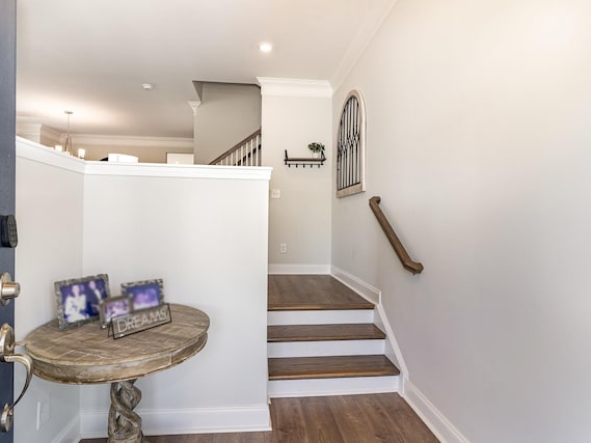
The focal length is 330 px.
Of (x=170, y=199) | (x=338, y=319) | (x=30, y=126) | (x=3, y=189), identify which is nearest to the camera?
(x=3, y=189)

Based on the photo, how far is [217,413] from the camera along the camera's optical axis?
1777 mm

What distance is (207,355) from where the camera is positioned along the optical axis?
177cm

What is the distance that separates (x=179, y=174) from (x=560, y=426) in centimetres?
184

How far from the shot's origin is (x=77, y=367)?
3.40ft

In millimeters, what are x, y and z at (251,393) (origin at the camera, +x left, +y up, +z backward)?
(246, -962, -1815)

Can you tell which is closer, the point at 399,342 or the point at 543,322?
the point at 543,322

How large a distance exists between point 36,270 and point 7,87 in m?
0.94

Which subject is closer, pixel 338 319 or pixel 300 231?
pixel 338 319

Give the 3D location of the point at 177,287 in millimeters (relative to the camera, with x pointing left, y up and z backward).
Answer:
(635, -356, -1725)

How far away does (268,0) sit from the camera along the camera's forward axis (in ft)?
7.99

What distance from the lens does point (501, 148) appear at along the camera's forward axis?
1.37m

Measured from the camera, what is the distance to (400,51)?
2.27 m

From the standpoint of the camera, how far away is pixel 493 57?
1.42 metres

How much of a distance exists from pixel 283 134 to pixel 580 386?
3473 millimetres

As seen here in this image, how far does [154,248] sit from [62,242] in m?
0.40

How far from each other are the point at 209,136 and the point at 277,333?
3.14 meters

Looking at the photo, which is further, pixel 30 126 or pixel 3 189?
pixel 30 126

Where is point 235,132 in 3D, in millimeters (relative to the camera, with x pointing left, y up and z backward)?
(853, 1255, -4565)

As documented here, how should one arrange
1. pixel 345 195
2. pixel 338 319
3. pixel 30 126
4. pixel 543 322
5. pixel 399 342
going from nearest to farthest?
pixel 543 322, pixel 399 342, pixel 338 319, pixel 345 195, pixel 30 126

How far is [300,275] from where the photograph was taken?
3.93 metres

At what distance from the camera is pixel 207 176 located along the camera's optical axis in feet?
5.66

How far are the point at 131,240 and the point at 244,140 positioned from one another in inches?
104
